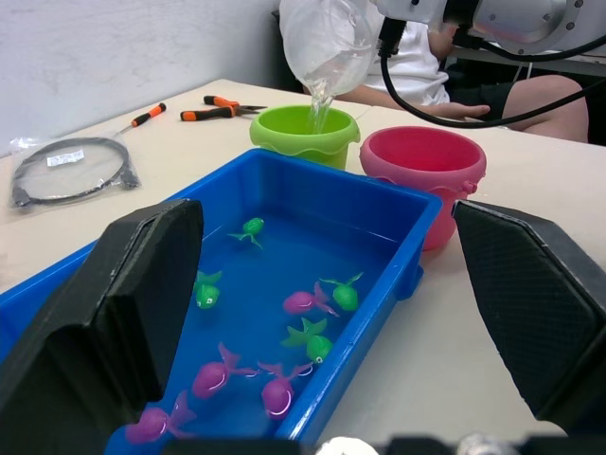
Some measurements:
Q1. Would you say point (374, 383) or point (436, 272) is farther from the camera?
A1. Point (436, 272).

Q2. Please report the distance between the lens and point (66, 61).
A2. 569 mm.

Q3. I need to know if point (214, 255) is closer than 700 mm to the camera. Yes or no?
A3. Yes.

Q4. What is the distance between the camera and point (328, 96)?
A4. 411 mm.

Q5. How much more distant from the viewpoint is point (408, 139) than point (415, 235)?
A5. 118 mm.

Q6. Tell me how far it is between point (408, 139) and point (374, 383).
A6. 236 mm.

